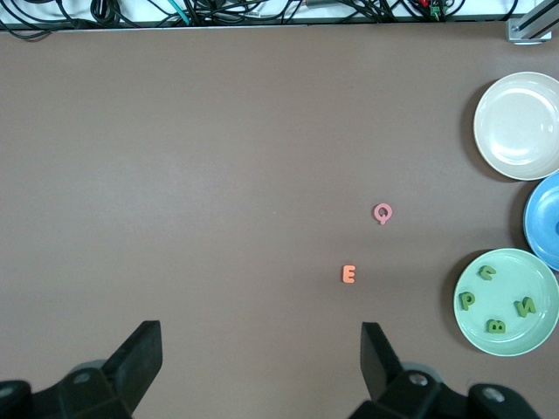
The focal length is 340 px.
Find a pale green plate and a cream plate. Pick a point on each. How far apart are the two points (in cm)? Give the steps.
Pale green plate: at (507, 298), depth ≈ 63.6 cm
Cream plate: at (520, 125), depth ≈ 63.6 cm
Gap in the image plane ≈ 32.9 cm
Depth gap = 63.6 − 63.6 = 0.0 cm
Straight-line distance = √(gap in the image plane² + depth gap²) = √(32.9² + 0.0²) = 32.9 cm
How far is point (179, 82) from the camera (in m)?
0.628
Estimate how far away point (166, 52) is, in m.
0.628
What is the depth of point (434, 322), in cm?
63.9
